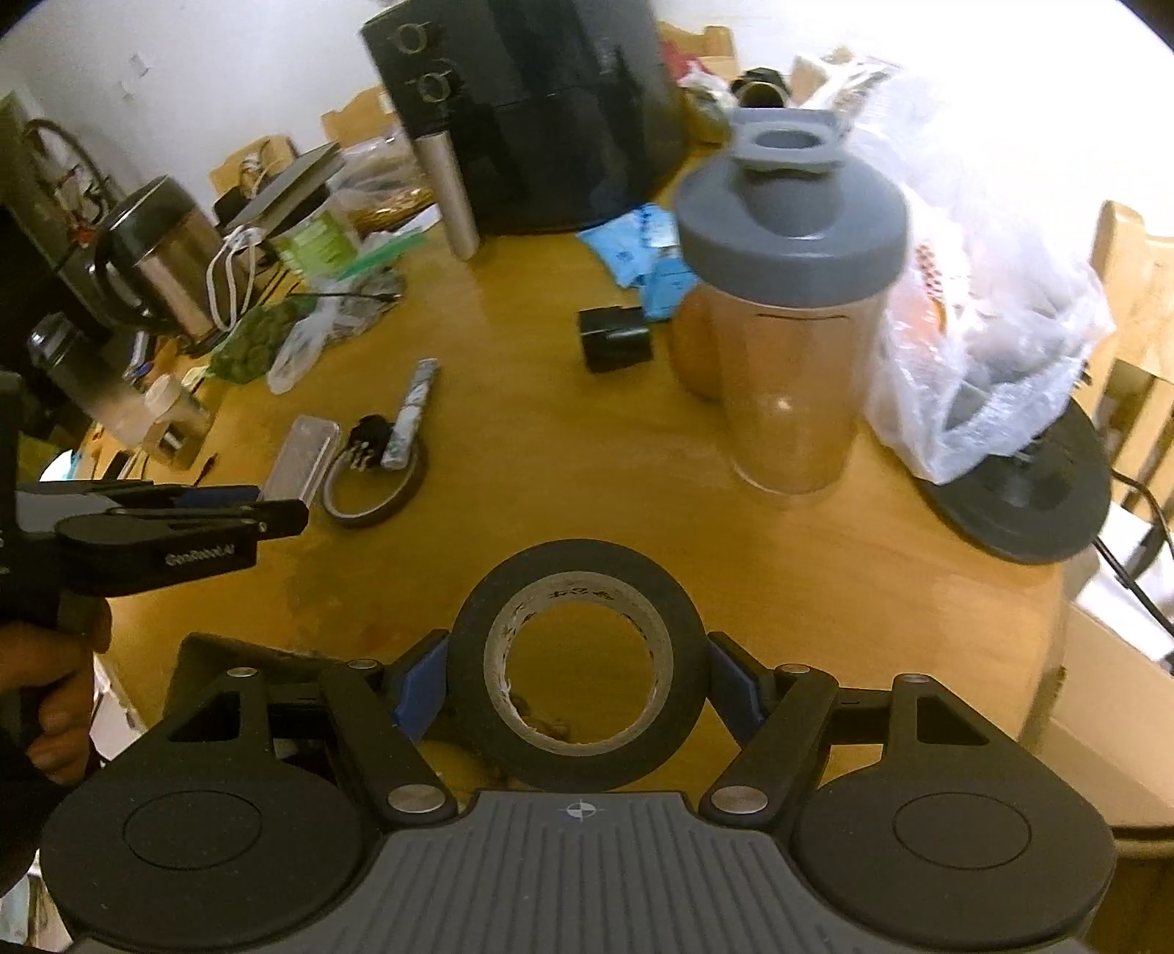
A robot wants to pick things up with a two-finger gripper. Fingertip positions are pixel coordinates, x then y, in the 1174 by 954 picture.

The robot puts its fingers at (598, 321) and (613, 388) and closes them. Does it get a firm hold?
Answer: Yes

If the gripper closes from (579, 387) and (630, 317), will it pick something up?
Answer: Yes

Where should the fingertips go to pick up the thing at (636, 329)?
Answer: [[569, 366], [668, 333]]

